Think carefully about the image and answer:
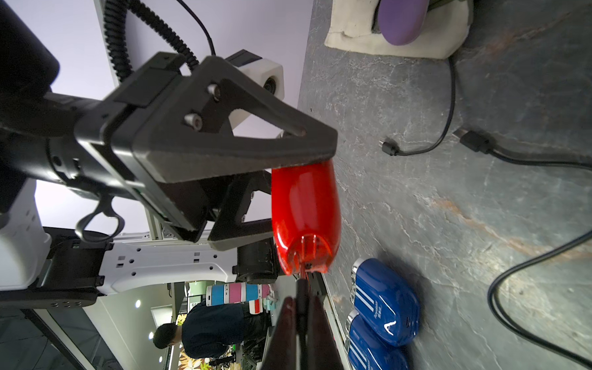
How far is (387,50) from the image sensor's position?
0.221 m

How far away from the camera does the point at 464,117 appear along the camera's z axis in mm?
154

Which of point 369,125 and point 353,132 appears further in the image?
point 353,132

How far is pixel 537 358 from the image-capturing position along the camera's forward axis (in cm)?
11.7

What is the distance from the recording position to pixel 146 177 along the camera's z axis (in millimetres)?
91

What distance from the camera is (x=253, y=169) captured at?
0.094 m

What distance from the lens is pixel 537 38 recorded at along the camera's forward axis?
0.116m

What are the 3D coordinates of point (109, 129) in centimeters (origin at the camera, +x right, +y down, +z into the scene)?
(-7.0, -1.9, 8.4)

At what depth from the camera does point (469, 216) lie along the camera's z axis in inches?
5.91

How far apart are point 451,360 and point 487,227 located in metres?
0.098

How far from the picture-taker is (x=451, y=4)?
14.9 centimetres

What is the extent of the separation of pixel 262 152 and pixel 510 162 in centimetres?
14.3

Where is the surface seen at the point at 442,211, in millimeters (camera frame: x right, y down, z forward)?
(112, 19, 170)

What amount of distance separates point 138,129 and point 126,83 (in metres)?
0.031

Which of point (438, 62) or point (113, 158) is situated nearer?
point (113, 158)

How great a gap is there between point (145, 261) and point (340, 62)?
1.412ft

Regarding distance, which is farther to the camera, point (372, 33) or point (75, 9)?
point (75, 9)

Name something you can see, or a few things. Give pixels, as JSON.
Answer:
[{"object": "small black plug", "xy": [300, 287]}]
